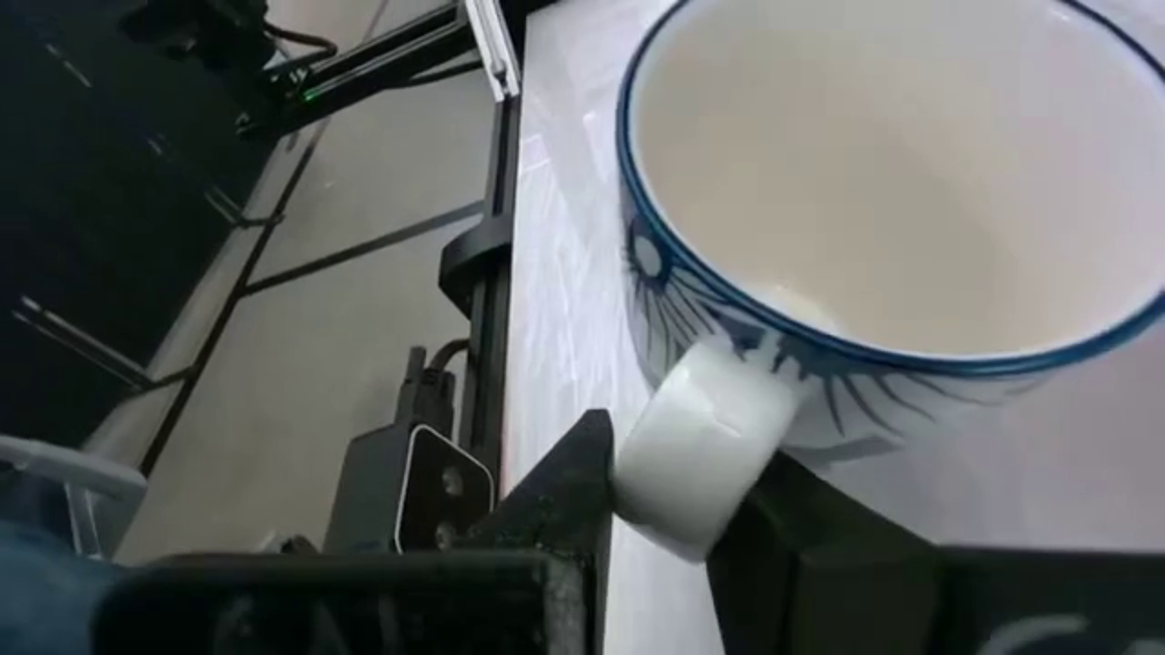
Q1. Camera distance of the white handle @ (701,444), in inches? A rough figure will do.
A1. approx. 3 inches

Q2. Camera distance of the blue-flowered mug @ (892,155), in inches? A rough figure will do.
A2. approx. 4 inches

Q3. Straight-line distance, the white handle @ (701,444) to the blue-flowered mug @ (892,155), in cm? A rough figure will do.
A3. approx. 7 centimeters

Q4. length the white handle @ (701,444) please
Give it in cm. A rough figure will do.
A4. approx. 3 centimeters

